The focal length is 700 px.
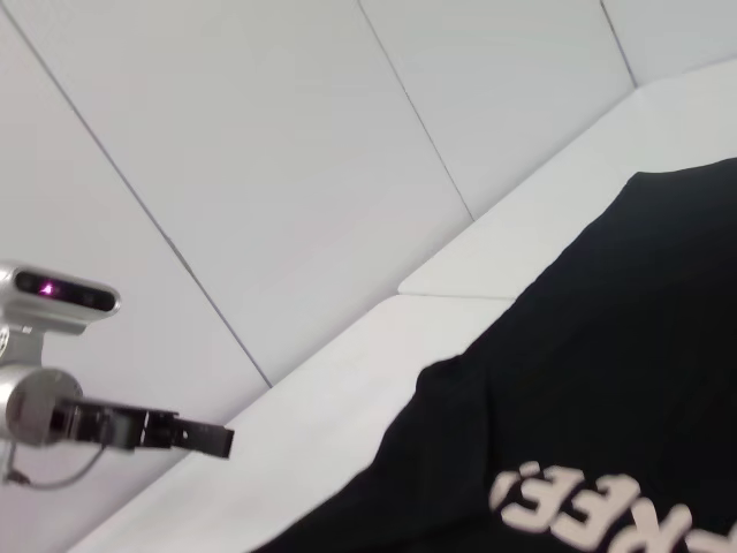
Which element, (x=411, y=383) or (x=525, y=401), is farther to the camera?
(x=411, y=383)

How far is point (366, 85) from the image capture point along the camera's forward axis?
94.5 centimetres

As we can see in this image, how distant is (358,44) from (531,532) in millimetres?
703

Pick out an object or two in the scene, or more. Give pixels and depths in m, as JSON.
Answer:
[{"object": "shirt", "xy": [622, 381], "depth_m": 0.508}]

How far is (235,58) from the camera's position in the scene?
0.854 metres

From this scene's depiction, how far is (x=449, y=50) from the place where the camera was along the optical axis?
1007mm

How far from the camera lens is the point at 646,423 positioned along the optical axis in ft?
1.492

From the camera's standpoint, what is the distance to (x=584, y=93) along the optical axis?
3.726 feet

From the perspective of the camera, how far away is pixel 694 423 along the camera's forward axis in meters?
0.432

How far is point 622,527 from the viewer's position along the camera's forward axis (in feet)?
1.275

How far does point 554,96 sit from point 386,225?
36.8 cm

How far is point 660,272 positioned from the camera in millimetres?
616

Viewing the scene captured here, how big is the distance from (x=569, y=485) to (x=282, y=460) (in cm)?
33.0

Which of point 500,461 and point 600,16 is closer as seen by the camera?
point 500,461

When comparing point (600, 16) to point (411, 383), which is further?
point (600, 16)

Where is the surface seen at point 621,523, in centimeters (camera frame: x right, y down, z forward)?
(13.6, 13.6, 39.0)

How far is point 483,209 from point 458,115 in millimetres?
143

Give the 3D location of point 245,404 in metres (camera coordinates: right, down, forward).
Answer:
(-0.163, 0.160, 0.879)
